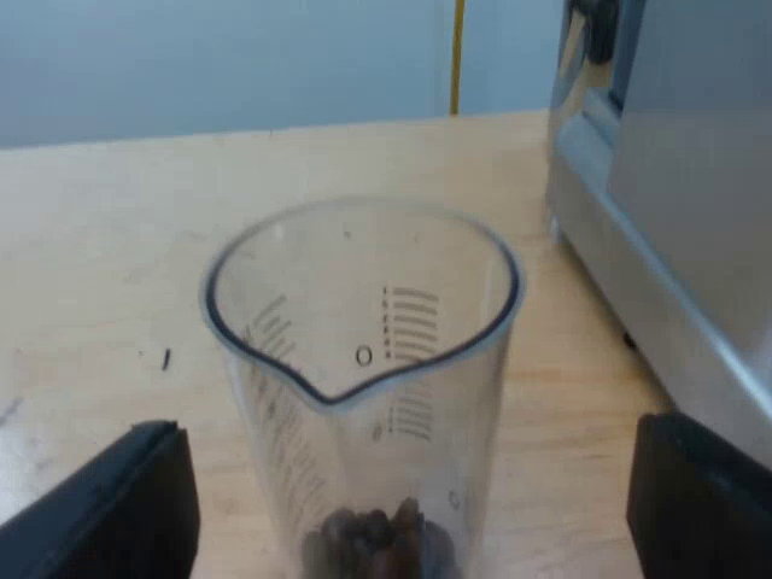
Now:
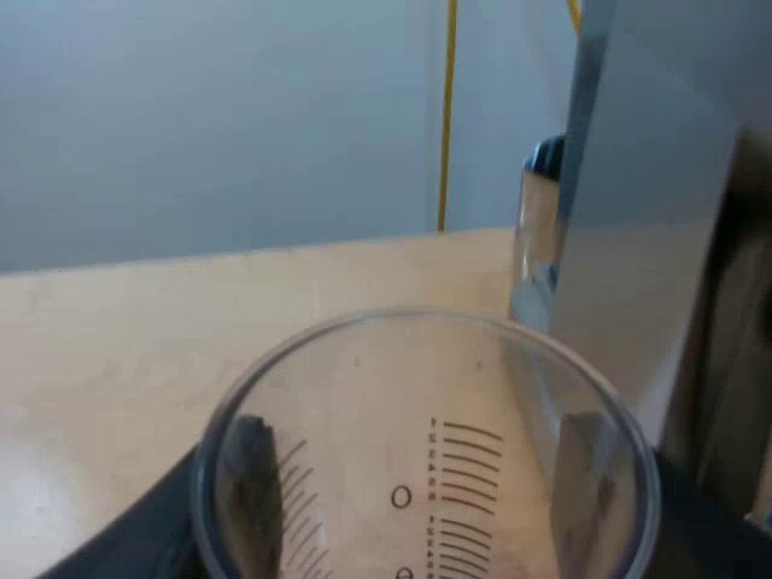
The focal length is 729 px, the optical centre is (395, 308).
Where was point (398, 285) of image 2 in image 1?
[405, 164]
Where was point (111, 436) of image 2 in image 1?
[27, 311]
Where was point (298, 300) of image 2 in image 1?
[280, 178]
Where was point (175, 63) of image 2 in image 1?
out of view
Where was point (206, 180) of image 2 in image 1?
[188, 118]
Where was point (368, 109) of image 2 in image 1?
[368, 38]
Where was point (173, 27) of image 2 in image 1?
out of view
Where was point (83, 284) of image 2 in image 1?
[18, 162]
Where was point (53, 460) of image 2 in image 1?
out of view
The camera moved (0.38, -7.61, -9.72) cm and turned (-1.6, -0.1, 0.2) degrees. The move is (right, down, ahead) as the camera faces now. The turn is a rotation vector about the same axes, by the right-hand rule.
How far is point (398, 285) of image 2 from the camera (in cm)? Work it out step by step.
Match in image 1: (405, 164)
Lens distortion: small
With the camera's turn undone = (405, 164) rotated by (1.6, 0.1, -0.2) degrees = (406, 143)
Disparity in y = 143 - 285 = -142 px
Pixels from centre = 143 - 308 = -165 px
Depth = (focal length * move down - pixels from centre * move ahead) / disparity = (729 * (-7.61) - (-165) * (-9.72)) / (-142) = (-5547.69 - 1603.8) / (-142) = -7151.49 / (-142) = 50.4 cm
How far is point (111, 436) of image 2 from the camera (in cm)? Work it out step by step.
Match in image 1: (27, 311)
Lens distortion: small
With the camera's turn undone = (27, 311) rotated by (1.6, 0.1, -0.2) degrees = (28, 292)
Disparity in y = 292 - 436 = -144 px
Pixels from centre = 292 - 308 = -16 px
Depth = (focal length * move down - pixels from centre * move ahead) / disparity = (729 * (-7.61) - (-16) * (-9.72)) / (-144) = (-5547.69 - 155.52) / (-144) = -5703.21 / (-144) = 39.6 cm
